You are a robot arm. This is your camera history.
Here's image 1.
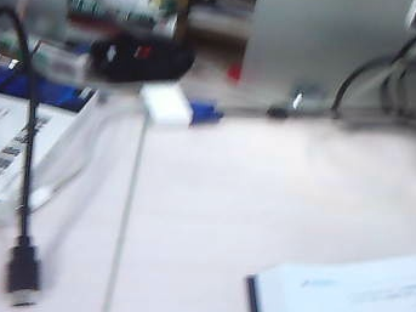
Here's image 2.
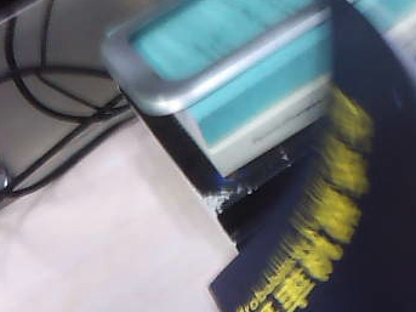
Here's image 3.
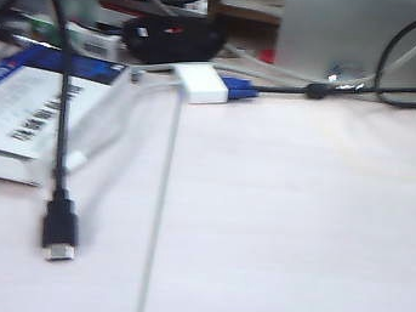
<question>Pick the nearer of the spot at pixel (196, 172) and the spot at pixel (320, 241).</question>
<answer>spot at pixel (320, 241)</answer>
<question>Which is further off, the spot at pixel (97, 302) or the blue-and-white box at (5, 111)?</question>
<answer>blue-and-white box at (5, 111)</answer>
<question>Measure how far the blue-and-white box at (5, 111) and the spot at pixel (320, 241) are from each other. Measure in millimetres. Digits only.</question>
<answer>254</answer>
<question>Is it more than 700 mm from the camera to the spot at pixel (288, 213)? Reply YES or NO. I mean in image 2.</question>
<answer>NO.</answer>
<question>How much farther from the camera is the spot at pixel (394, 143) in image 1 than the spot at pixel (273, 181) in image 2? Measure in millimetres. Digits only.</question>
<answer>290</answer>
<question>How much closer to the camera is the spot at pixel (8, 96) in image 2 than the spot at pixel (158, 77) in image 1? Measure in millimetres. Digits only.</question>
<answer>130</answer>
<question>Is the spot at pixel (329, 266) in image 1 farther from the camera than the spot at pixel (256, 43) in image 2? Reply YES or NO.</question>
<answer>YES.</answer>
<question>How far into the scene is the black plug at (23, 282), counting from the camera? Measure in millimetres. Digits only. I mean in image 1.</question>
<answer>376</answer>
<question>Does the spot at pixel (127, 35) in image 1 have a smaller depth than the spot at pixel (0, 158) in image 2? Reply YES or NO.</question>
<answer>NO.</answer>
